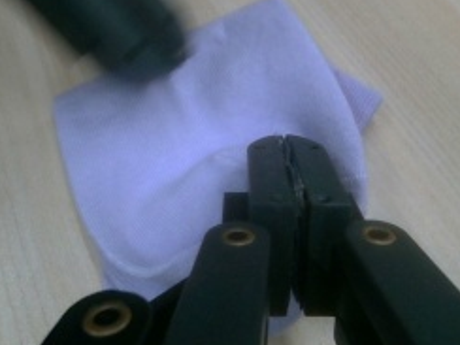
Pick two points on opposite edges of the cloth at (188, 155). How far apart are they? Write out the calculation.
Physical size ≈ 10.4 cm
Endpoints: (77, 203), (360, 83)
Apparent size = sqrt((360 - 77)^2 + (203 - 83)^2) = 307 px
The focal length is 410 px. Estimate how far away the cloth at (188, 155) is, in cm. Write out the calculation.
Depth = focal length * physical size / apparent size = 410 * 10.4 / 307 = 13.9 cm
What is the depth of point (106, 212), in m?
0.130
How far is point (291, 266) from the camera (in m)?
0.076
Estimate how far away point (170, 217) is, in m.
0.111
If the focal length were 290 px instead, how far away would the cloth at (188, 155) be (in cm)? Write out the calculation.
Depth = focal length * physical size / apparent size = 290 * 10.4 / 307 = 9.8 cm
